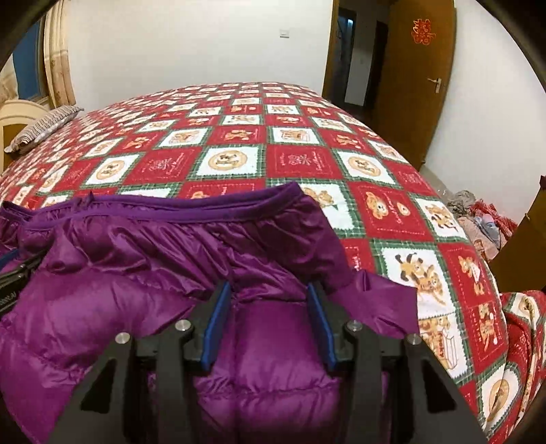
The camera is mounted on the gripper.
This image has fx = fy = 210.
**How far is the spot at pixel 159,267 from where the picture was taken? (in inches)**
Approximately 4.9 inches

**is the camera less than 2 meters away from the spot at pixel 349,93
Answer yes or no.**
No

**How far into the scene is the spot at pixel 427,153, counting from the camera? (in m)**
Approximately 1.384 meters

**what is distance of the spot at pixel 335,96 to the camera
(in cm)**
Approximately 260.0 centimeters

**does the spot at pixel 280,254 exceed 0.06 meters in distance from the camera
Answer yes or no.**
Yes

